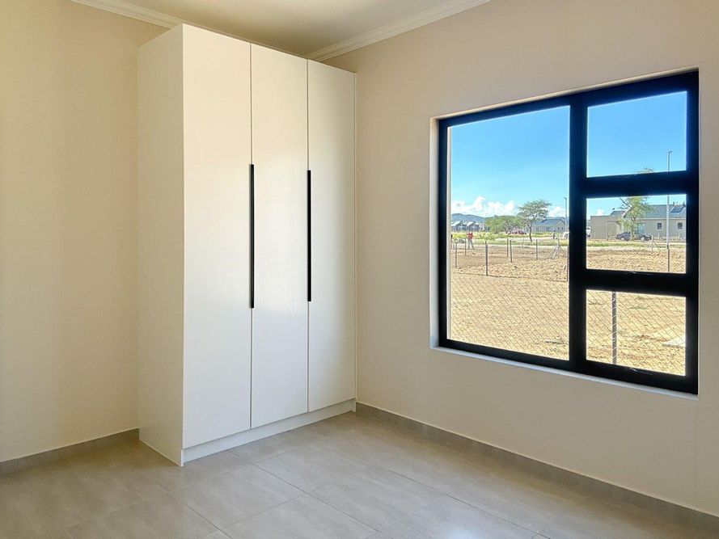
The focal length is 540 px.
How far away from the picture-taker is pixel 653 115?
271cm

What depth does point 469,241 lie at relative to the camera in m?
3.54

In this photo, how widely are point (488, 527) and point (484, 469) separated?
0.64 m

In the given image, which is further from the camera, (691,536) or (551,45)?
(551,45)

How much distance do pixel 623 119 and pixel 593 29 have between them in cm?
49

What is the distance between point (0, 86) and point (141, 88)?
0.77 metres

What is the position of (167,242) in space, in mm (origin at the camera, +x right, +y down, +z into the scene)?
(-1151, -160, 3226)

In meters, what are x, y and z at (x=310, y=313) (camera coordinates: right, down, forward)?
(-0.34, 0.31, 3.79)

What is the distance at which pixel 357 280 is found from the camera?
4090 mm

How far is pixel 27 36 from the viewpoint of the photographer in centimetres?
304

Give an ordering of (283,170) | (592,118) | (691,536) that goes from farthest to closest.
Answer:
(283,170)
(592,118)
(691,536)

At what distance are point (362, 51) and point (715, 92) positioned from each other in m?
2.36

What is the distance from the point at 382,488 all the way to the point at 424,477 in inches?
10.8

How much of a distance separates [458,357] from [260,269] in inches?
54.6

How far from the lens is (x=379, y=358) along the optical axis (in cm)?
395

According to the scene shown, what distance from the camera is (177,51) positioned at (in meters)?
3.10

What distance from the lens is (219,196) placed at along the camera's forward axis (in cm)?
325

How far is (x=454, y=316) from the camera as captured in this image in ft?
11.9

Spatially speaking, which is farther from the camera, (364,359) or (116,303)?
(364,359)

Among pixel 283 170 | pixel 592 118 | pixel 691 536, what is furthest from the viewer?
pixel 283 170

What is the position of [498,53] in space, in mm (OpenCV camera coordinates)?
(823, -1279, 3220)

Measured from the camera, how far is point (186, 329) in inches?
123
